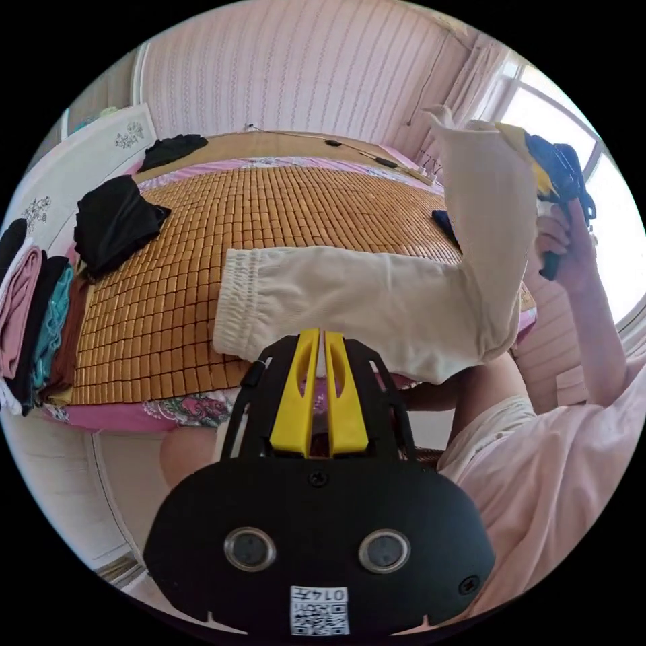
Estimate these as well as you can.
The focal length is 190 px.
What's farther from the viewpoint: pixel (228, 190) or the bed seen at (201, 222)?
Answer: Out of pixel (228, 190) and the bed seen at (201, 222), the one further from the camera is pixel (228, 190).
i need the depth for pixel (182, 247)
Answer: Along the camera's viewing axis, pixel (182, 247) is 15 inches out.
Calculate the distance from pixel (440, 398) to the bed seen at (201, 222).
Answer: Pixel (440, 398) and the bed seen at (201, 222) sit about 39 inches from each other.
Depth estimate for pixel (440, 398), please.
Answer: The camera sees pixel (440, 398) at a depth of 23 inches.
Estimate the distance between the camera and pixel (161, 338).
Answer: The distance between the camera and pixel (161, 338) comes out to 12 inches.
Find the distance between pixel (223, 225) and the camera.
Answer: The distance from the camera to pixel (223, 225) is 18 inches.
